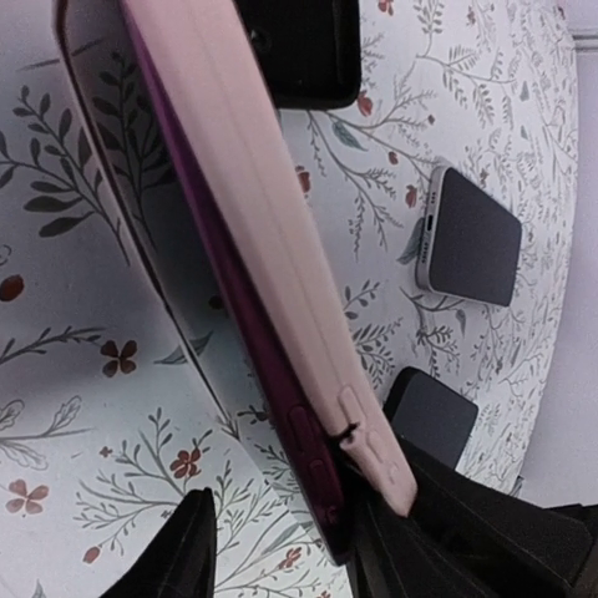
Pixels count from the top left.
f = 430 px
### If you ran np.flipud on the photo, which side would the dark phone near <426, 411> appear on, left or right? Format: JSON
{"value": "right"}

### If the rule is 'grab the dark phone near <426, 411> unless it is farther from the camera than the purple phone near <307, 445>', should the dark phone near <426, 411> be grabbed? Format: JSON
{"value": "no"}

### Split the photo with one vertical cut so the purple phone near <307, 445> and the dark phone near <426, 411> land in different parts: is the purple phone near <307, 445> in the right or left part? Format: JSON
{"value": "left"}

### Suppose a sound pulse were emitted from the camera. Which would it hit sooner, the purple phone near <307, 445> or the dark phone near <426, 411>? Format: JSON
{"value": "the purple phone"}

